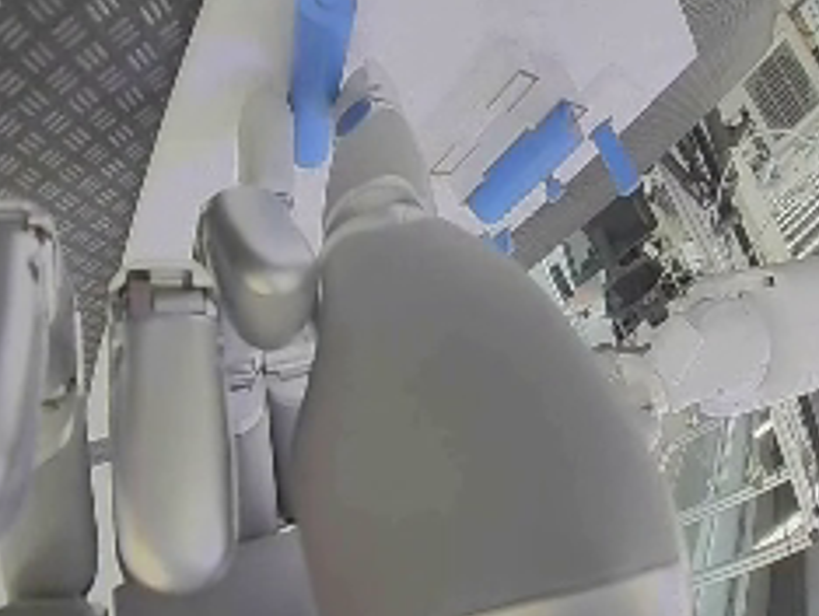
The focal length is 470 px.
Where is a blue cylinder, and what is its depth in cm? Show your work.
Location: (554, 138)
Edges: (477, 213), (579, 112)
Size in pixels = √((579 − 477)² + (213 − 112)²) = 144 px
Real size ≈ 6.3 cm
Depth = focal length × real size / size in pixels = 470 × 6.3 / 144 = 20.6 cm
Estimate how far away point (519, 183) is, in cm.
21.0
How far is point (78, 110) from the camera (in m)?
0.103
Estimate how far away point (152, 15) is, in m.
0.096
